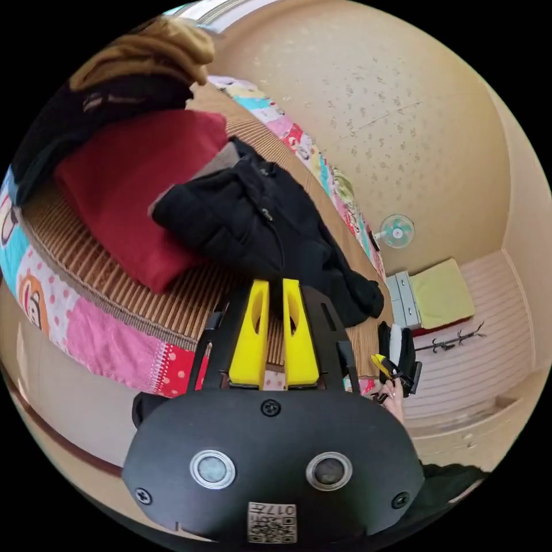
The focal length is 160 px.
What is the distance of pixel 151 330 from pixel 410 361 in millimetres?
1246

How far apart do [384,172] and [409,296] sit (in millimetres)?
1939

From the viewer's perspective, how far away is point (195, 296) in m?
0.219

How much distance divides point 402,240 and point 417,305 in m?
1.321

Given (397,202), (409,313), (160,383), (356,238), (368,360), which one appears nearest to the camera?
(160,383)

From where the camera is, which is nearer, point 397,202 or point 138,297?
point 138,297

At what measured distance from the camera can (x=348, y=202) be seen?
128.6cm

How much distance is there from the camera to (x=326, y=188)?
1003 mm

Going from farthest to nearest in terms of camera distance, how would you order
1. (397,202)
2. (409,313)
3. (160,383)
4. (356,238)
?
(409,313) > (397,202) > (356,238) > (160,383)

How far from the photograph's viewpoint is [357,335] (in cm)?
61.4

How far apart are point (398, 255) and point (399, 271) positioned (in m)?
0.469

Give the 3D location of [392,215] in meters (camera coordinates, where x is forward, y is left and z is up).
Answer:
(1.499, -1.307, 0.756)

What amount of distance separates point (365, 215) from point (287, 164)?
1678mm

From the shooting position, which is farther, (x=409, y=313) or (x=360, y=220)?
(x=409, y=313)

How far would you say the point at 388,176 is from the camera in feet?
4.325

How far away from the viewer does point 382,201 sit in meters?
1.590

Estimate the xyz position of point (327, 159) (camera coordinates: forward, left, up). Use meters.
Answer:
(1.373, -0.513, 1.283)

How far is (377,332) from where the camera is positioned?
878mm

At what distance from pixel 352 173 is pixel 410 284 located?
2048mm

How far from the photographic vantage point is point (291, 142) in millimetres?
793

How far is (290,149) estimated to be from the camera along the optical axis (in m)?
0.702

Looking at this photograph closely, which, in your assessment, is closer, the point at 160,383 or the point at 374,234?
the point at 160,383

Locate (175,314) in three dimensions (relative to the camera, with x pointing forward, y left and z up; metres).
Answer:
(0.191, 0.140, -0.044)
